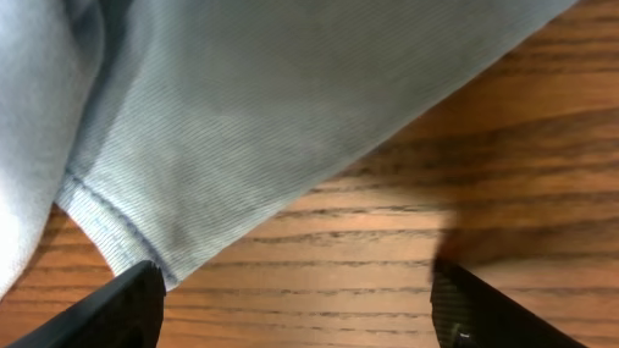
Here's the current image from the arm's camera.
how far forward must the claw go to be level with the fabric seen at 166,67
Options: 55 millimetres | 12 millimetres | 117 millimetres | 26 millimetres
12 millimetres
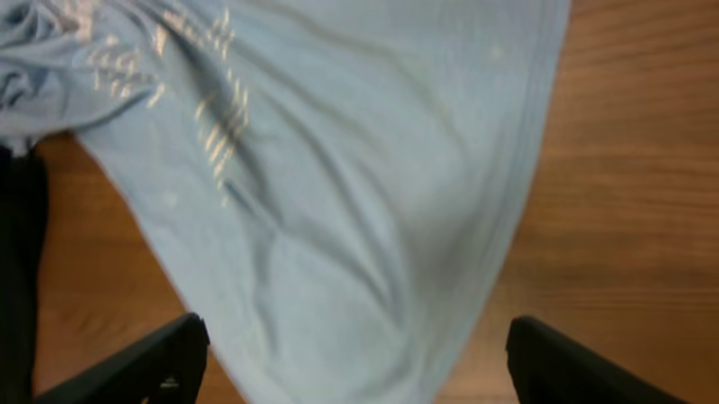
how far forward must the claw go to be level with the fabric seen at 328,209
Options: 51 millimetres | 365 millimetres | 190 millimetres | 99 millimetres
190 millimetres
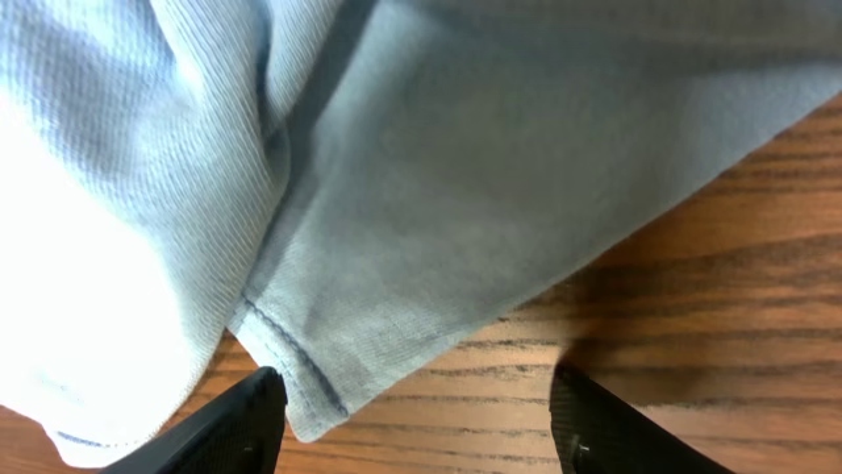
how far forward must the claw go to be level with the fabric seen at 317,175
16 millimetres
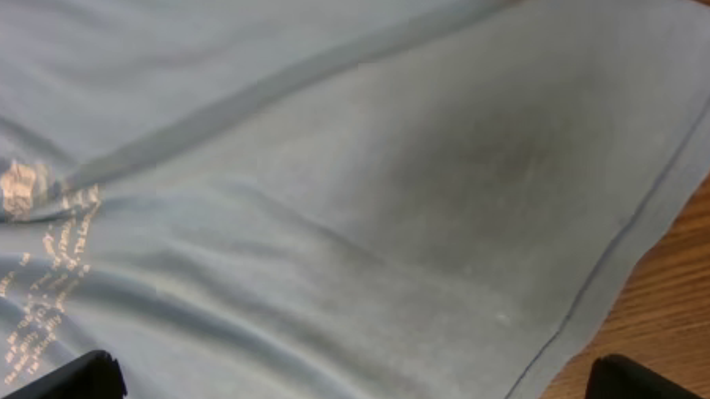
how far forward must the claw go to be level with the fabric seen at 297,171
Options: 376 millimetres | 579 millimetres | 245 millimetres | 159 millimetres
159 millimetres
